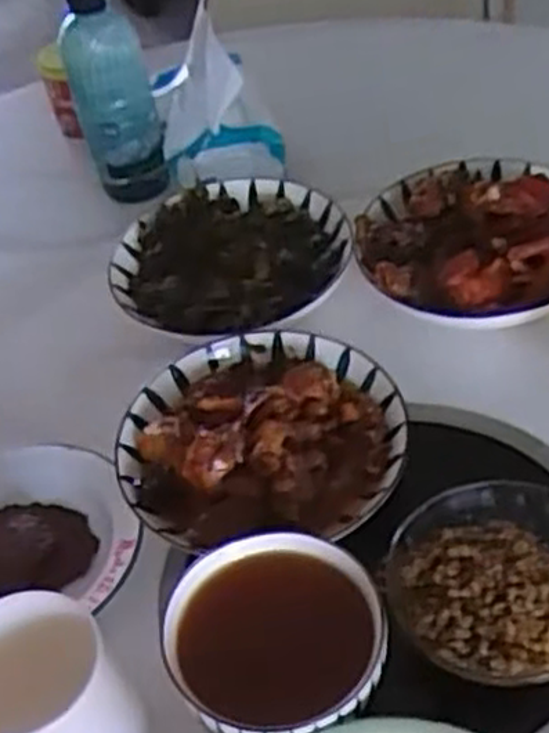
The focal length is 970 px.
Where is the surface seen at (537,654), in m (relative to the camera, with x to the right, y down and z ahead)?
(0.132, 0.144, 0.466)

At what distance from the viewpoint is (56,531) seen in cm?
59.9

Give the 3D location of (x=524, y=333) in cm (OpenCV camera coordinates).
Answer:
(16.7, -2.0, 65.1)

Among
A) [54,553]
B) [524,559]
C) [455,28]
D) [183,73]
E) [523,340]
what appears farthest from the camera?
[455,28]

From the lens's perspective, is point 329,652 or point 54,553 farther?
point 54,553

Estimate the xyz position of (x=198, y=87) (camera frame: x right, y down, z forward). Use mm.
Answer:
(-68, -246, 919)

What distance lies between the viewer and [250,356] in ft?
2.163

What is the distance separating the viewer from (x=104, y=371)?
2.436ft

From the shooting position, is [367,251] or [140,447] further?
[367,251]

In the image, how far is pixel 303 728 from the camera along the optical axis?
0.429 meters

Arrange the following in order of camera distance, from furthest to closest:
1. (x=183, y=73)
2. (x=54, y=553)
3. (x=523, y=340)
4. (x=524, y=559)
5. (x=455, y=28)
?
(x=455, y=28) > (x=183, y=73) > (x=523, y=340) > (x=54, y=553) > (x=524, y=559)

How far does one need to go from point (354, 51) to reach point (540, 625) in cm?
78.9

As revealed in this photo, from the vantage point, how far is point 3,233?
92.2 cm

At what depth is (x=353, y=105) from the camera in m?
1.171

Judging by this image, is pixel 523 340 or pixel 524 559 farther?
pixel 523 340

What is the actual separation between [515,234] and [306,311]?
159 millimetres

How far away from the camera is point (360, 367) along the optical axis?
64.4cm

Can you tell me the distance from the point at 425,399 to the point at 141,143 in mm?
393

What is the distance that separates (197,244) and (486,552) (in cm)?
37.6

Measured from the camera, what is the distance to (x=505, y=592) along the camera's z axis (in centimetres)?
47.8

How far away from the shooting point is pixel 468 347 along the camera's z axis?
65.0cm

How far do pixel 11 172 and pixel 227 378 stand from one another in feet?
1.416
